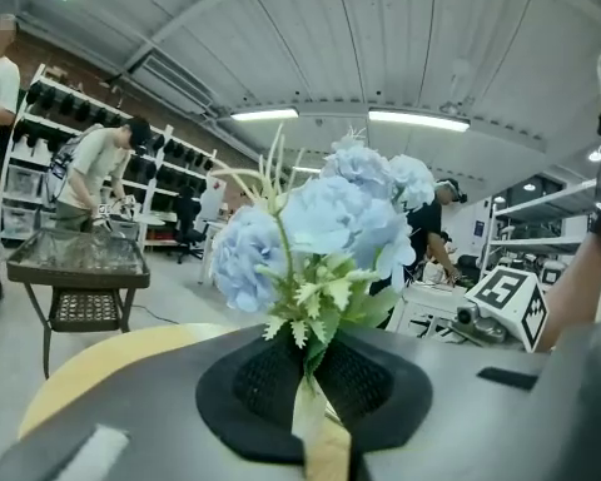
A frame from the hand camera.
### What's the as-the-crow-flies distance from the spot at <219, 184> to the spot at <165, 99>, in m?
They're about 1.881 m apart.

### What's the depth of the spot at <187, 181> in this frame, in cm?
Looks like 280.1 cm.

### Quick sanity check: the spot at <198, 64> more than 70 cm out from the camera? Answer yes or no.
Yes.

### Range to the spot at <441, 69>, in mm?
Depth: 1185 mm.

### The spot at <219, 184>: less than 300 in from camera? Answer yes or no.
Yes.

